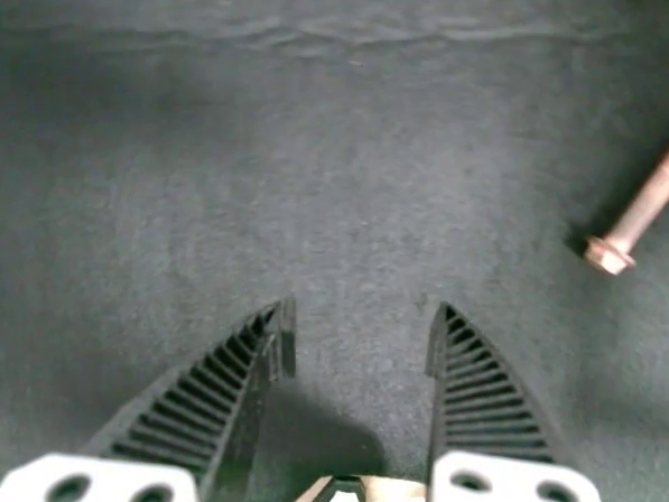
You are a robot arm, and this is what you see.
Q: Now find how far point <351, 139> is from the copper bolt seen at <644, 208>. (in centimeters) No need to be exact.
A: 12 centimetres
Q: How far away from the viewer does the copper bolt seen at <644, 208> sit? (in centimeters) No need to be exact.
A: 20 centimetres
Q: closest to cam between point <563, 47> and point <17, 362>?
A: Point <563, 47>
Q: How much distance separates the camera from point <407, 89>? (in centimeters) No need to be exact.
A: 20 centimetres
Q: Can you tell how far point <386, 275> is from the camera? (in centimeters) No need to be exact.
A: 22 centimetres
